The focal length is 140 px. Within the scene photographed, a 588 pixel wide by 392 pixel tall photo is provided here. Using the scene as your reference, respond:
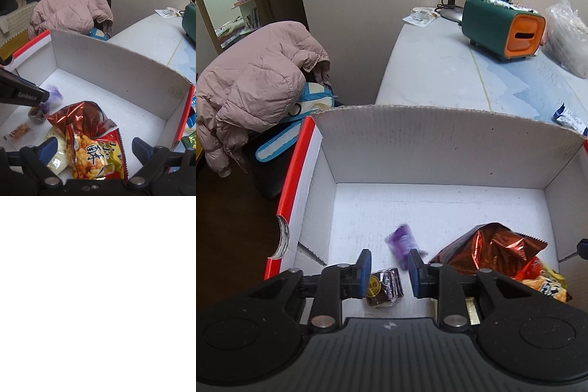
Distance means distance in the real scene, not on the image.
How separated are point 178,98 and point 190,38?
432 millimetres

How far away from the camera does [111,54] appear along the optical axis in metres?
0.23

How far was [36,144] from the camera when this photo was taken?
227 millimetres

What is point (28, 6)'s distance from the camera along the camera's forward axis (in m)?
1.25

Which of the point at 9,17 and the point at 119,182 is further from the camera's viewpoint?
the point at 9,17

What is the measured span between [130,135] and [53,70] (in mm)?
224

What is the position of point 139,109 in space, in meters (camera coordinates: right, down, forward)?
(0.079, 0.022, 0.268)

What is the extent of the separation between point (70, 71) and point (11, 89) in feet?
0.76

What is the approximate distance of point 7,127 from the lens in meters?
0.24

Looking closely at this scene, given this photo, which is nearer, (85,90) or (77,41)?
(77,41)

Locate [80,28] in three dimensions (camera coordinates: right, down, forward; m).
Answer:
(-0.097, -0.387, 0.739)

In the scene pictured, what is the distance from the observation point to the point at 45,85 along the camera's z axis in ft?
1.01

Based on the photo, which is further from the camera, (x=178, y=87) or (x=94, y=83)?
(x=94, y=83)

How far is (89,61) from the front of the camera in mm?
265

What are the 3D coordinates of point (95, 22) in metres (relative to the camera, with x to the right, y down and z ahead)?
(-0.016, -0.518, 0.888)

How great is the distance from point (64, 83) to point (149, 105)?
182mm

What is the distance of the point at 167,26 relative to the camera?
0.50 meters

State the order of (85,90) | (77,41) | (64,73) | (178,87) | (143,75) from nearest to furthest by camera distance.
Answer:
(178,87), (143,75), (77,41), (85,90), (64,73)

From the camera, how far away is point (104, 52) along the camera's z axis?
9.06 inches

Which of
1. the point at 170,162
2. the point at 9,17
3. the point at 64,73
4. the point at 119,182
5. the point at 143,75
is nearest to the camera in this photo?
the point at 119,182

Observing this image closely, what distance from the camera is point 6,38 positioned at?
123.4 cm

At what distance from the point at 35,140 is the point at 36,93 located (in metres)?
0.14

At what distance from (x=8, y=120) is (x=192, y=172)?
306 mm
